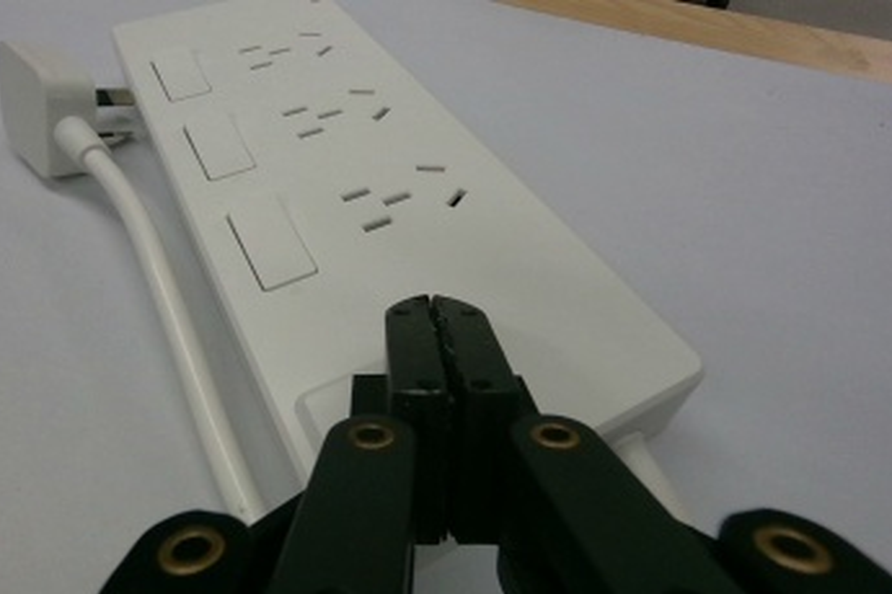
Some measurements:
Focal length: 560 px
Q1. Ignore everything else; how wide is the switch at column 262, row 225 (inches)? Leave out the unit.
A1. 0.5

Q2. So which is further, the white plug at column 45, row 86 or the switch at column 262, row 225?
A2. white plug

